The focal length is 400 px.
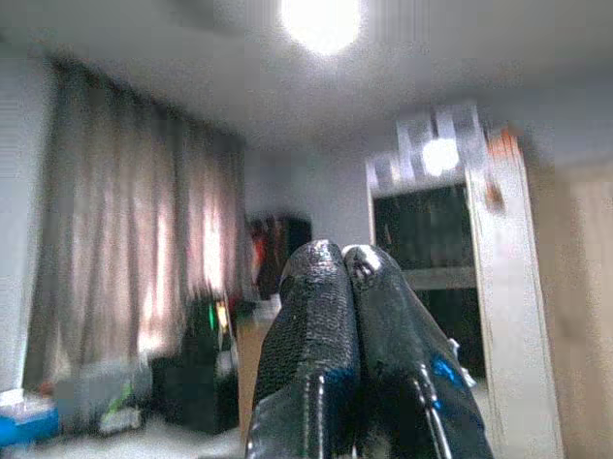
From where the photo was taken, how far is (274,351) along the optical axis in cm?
6.3

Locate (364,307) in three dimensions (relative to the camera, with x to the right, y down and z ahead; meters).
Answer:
(0.011, 0.014, 0.073)

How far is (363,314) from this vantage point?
0.072 meters

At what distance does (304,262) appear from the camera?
0.078 m

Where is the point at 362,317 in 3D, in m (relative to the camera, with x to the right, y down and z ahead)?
(0.010, 0.016, 0.072)

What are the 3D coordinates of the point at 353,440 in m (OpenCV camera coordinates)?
(0.008, 0.034, 0.064)

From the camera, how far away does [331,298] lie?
0.232ft

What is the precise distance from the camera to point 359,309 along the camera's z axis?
0.074m

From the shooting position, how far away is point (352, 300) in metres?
0.076

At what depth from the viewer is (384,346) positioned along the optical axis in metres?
0.064

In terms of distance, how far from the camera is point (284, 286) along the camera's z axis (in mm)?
74

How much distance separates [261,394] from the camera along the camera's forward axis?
0.197 feet
